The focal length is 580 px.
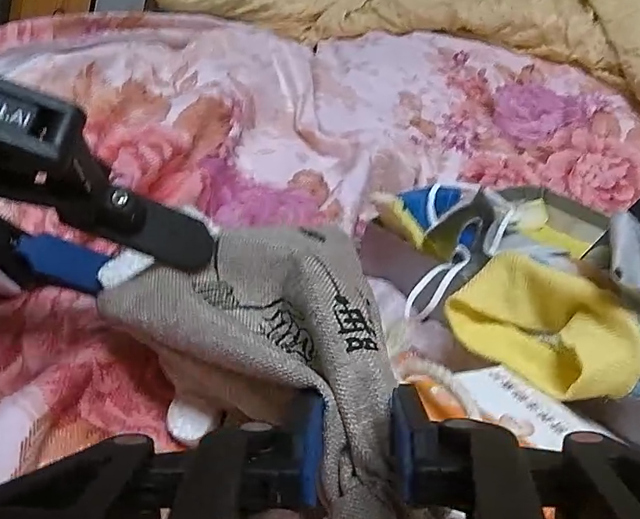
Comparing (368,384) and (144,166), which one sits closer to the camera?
(368,384)

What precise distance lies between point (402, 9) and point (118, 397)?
758mm

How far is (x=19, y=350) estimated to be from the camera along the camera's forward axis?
7.83 inches

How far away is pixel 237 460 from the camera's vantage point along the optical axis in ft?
0.280

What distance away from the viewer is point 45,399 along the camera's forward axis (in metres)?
0.168

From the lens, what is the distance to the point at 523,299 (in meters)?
0.276

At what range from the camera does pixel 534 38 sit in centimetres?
74.5

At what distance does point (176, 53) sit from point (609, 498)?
0.472m

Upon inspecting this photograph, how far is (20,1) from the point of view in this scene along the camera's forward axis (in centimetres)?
55.0

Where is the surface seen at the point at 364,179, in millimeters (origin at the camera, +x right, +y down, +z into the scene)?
(33, -61, 437)

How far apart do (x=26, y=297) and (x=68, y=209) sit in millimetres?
83

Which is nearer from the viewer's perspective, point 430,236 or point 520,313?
point 520,313

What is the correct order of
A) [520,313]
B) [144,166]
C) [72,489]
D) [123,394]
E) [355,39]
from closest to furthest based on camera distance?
[72,489] → [123,394] → [520,313] → [144,166] → [355,39]

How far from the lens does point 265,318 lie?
0.162 m

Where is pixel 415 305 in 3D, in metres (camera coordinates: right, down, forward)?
(0.058, 0.028, 0.352)

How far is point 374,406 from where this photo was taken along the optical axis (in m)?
0.135

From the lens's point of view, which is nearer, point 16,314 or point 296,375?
point 296,375

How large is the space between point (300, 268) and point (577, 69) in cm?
73.7

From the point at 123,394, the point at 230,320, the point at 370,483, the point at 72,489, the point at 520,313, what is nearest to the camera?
the point at 72,489

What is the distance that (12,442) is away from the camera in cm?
15.2

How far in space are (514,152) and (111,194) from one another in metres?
0.569

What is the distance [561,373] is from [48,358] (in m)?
0.217

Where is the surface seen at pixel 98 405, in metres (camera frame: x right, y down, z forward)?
(-0.078, 0.050, 0.187)
